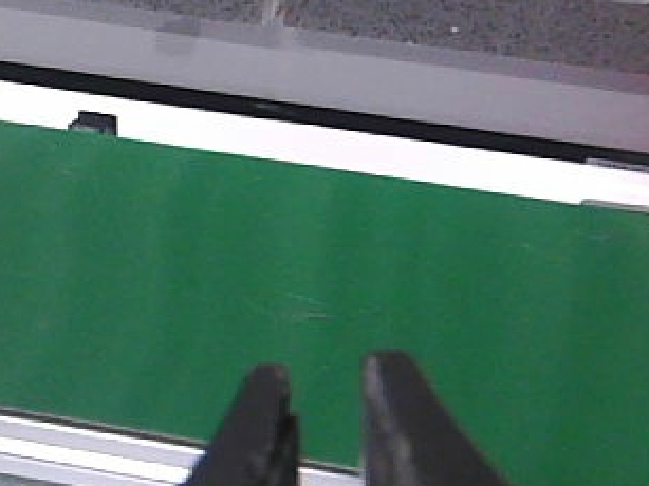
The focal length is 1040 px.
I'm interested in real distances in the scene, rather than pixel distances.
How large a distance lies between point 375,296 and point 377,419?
212 mm

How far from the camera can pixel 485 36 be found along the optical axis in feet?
1.715

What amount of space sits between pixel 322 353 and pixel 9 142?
0.532ft

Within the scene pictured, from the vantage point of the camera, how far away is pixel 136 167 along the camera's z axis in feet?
1.237

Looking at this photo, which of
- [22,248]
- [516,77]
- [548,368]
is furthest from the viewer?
[516,77]

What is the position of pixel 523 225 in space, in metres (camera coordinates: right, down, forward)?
(0.069, -0.006, 0.365)

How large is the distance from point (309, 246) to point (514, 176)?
227mm

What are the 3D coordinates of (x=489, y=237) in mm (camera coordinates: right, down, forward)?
(56, -2, 356)

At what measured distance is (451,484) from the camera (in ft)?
0.284

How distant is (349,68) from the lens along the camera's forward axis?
56.0cm

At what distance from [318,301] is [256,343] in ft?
0.091

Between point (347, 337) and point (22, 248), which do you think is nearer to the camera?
point (347, 337)

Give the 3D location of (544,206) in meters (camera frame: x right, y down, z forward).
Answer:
(0.079, -0.013, 0.377)

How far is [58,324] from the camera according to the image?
11.82 inches

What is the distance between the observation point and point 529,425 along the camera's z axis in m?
0.281

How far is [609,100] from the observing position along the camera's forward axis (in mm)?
543

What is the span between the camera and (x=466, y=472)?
8.9 centimetres

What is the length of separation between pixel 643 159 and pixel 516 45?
0.101 m

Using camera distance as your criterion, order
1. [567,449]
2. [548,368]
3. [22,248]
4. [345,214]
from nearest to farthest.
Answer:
[567,449] → [548,368] → [22,248] → [345,214]

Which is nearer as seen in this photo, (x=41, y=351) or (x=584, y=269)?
(x=41, y=351)

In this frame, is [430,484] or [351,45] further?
[351,45]

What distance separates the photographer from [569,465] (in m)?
0.270

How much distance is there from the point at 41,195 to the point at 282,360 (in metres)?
0.117
